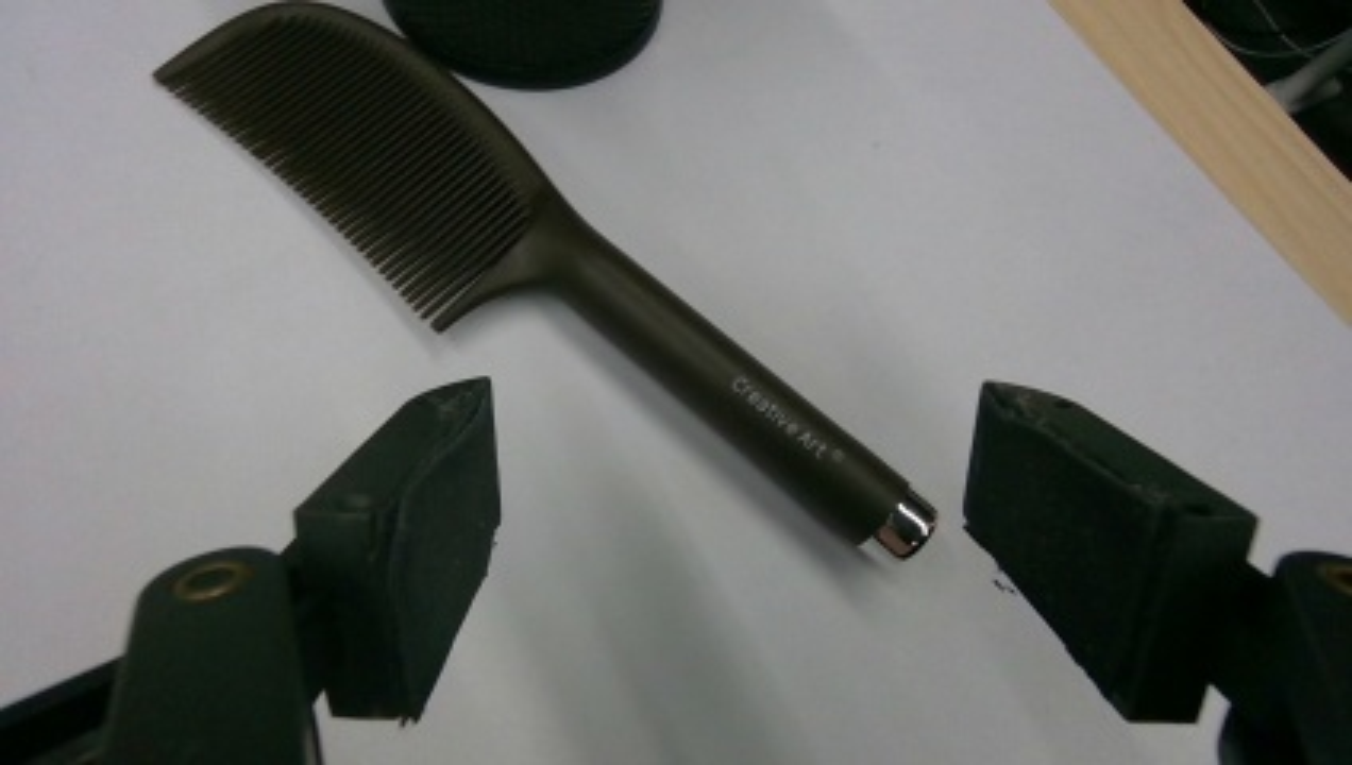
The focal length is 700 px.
If a strip of tape covers one side edge of the picture far enough to hide the dark brown wide-toothed plastic comb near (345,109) but not the handle, which edge is it on: left or right?
left
Should the camera pan right to bring the dark brown wide-toothed plastic comb to the centre of the shot?
no
